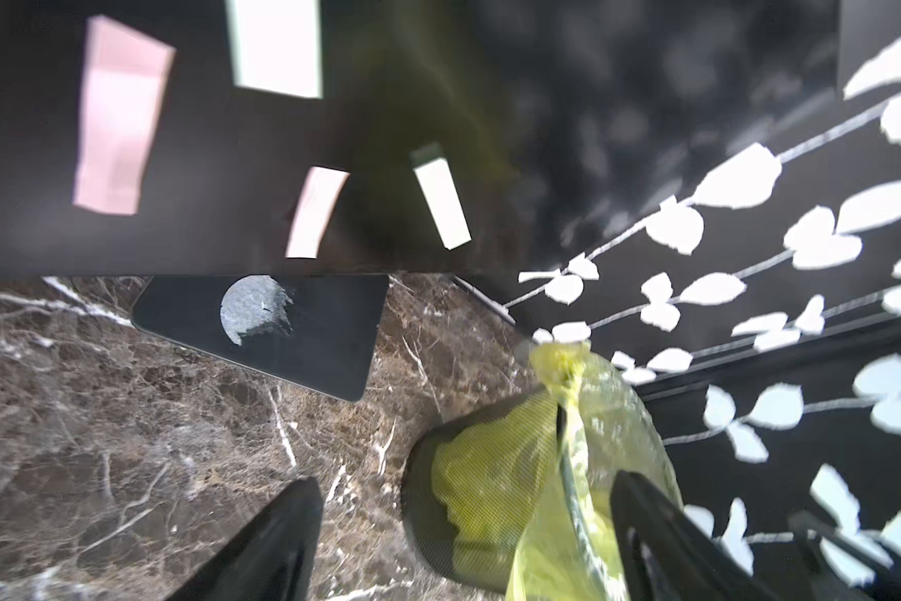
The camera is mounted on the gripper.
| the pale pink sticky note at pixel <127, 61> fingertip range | 18.5 centimetres |
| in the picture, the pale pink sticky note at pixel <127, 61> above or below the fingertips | above |
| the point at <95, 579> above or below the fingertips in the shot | below |
